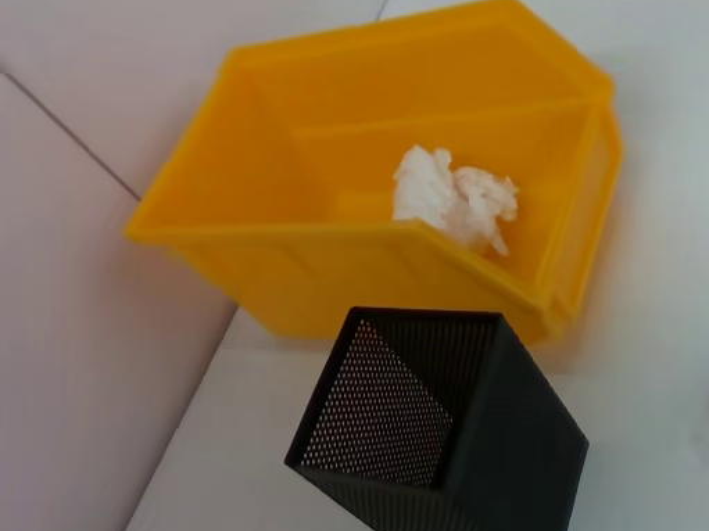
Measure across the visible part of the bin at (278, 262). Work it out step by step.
Real span ≈ 23.8 cm
Opposite edges: (169, 159), (616, 175)
Span in the image = √((616 − 169)² + (175 − 159)²) = 447 px
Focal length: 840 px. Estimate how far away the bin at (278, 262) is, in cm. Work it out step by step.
Depth = focal length × real span / span in the image = 840 × 23.8 / 447 = 44.7 cm
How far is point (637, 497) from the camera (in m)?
0.37
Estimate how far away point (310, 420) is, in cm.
32.8
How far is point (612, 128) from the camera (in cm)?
43.3
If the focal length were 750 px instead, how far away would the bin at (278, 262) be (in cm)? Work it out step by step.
Depth = focal length × real span / span in the image = 750 × 23.8 / 447 = 39.9 cm
